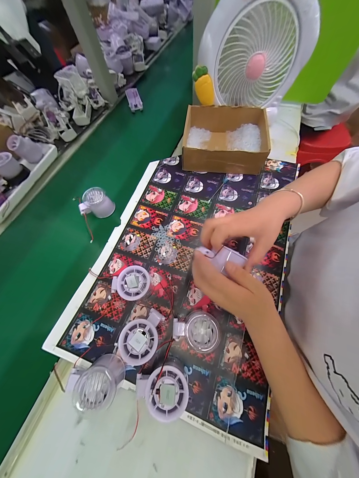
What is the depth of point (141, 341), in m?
0.238
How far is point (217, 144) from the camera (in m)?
0.394
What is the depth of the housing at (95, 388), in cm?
24.0
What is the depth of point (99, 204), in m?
0.368
